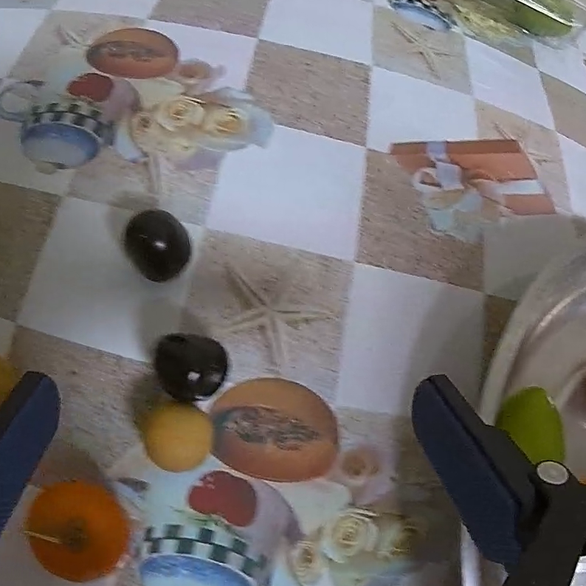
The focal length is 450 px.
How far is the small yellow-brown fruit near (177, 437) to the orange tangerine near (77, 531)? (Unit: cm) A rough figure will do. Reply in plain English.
I'd say 5 cm.

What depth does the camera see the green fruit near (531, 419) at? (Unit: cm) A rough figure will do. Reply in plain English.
Roughly 14 cm from the viewpoint.

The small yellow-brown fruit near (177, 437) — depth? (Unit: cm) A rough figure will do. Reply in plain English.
I'd say 14 cm.

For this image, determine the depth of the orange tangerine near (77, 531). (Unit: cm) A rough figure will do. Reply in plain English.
The orange tangerine near (77, 531) sits about 12 cm away.

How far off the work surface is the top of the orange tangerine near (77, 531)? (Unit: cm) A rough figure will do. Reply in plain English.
It reaches 3 cm.

